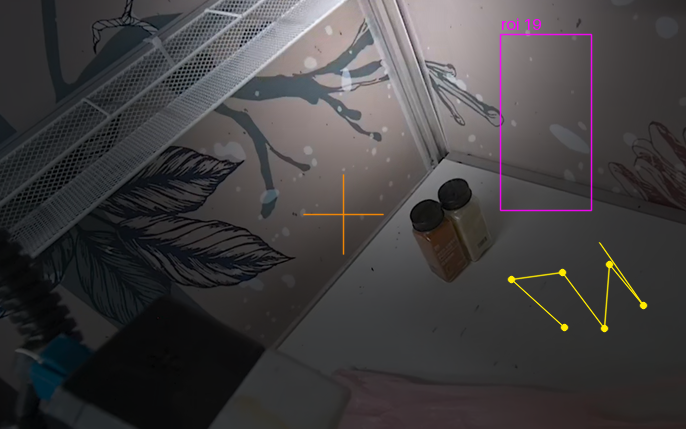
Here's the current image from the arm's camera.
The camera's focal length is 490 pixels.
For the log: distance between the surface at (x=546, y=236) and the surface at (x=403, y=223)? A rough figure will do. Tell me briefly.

236 millimeters

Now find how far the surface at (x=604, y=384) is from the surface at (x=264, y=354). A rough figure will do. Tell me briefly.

My estimate is 485 millimeters.

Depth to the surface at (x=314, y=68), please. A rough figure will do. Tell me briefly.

744 millimeters or so.

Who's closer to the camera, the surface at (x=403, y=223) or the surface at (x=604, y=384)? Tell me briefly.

The surface at (x=604, y=384) is in front.

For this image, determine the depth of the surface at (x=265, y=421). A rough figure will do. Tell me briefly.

It's 90 millimeters away.

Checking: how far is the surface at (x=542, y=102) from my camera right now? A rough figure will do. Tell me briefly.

Close to 673 millimeters.

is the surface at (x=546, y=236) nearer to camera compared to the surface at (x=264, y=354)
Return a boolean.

false

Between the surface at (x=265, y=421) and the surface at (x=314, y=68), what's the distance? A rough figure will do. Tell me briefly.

About 691 millimeters apart.

